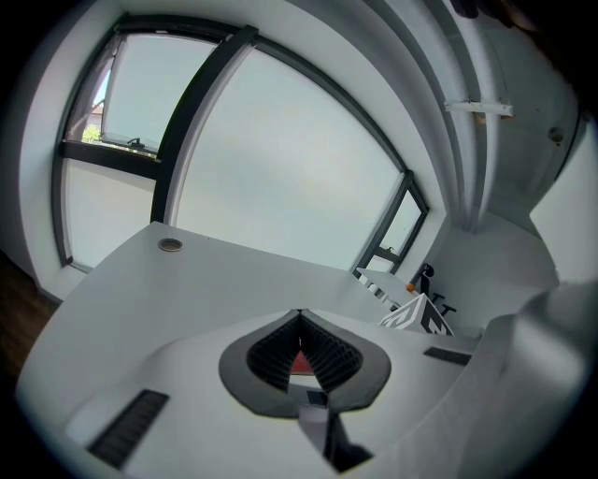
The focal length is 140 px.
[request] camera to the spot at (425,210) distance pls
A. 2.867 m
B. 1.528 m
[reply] B
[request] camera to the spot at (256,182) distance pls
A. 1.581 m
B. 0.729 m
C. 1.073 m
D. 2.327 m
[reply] B
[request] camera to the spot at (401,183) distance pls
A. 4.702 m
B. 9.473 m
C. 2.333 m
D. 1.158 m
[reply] D
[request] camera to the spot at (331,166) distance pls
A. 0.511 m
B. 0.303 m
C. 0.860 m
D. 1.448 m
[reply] C
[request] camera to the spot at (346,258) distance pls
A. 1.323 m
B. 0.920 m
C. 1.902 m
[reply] A
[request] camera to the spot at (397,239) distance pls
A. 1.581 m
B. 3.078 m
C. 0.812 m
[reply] A
